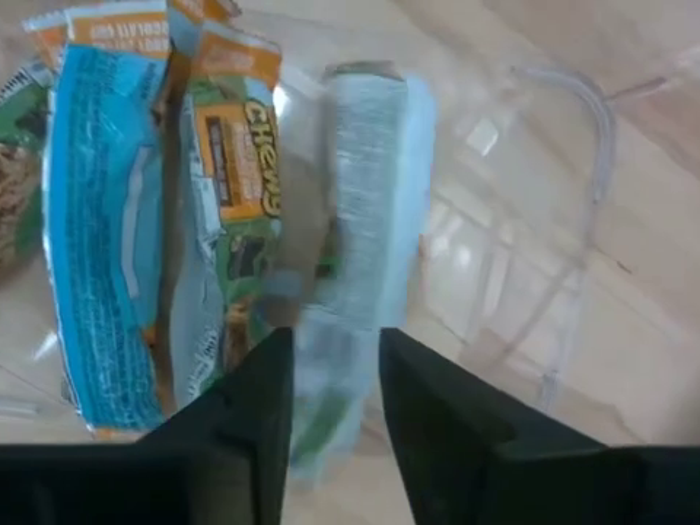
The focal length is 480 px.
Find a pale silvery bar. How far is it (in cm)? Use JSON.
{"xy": [366, 263], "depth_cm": 14.5}
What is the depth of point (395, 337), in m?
0.101
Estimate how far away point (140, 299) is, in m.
0.146
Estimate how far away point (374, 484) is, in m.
0.184
